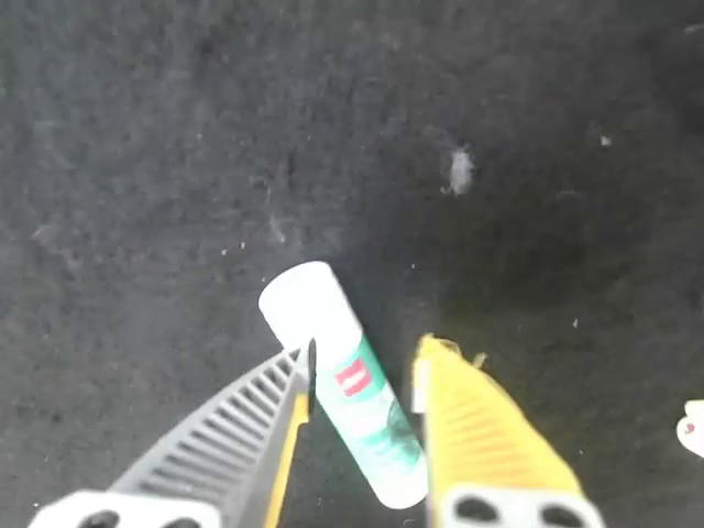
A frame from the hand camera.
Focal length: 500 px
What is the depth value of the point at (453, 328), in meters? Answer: 0.16 m.
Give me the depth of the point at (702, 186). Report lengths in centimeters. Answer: 14 cm.
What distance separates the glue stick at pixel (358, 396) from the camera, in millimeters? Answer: 155 mm.
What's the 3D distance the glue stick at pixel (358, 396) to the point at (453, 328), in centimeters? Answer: 4 cm.
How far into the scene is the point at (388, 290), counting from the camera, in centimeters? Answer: 15 cm.
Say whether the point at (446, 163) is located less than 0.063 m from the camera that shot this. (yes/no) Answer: No.
